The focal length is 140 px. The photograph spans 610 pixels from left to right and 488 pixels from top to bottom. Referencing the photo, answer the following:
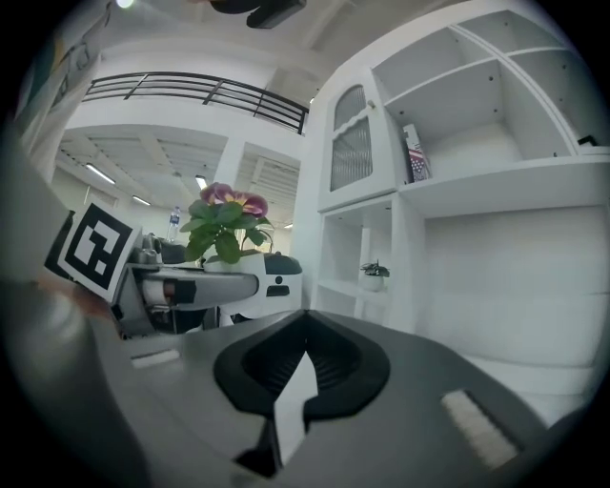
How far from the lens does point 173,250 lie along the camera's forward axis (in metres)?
0.647

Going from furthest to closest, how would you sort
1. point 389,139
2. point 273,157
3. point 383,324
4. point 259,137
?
point 273,157 > point 259,137 > point 389,139 > point 383,324

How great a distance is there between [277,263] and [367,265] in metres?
0.664

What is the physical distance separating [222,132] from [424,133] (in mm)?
2046

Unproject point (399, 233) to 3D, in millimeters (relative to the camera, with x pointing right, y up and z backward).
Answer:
(201, 14, -280)

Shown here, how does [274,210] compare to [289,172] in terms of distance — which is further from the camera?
[274,210]

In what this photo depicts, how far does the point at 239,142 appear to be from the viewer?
1500 mm

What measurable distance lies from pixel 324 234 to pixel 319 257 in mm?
83

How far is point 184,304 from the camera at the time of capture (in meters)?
0.086

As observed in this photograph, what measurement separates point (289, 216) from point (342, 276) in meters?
3.700

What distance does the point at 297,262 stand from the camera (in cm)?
108.8

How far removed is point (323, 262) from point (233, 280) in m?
0.412

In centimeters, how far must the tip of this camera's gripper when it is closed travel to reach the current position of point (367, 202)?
34.0

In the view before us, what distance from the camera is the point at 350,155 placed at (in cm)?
42.7

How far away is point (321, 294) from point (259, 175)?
108.36 inches

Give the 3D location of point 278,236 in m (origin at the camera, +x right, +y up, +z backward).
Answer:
(-0.812, 0.109, -4.182)

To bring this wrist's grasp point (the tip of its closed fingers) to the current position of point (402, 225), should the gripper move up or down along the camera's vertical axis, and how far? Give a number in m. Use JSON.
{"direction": "up", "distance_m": 0.087}

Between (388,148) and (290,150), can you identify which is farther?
(290,150)

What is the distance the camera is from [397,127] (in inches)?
13.35

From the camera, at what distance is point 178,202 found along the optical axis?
131.78 inches

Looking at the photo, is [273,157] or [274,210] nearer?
[273,157]

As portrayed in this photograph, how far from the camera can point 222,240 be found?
12.1cm

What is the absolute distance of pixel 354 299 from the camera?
0.580 metres

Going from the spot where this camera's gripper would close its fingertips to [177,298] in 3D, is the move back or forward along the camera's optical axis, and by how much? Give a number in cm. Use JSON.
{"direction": "back", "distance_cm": 2.3}

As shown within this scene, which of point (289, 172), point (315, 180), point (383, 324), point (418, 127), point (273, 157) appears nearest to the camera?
point (383, 324)

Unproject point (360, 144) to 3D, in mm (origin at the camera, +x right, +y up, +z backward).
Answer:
(171, 303, -390)

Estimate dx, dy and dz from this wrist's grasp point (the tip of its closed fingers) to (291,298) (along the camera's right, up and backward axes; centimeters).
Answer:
(-10.0, -35.5, -85.9)
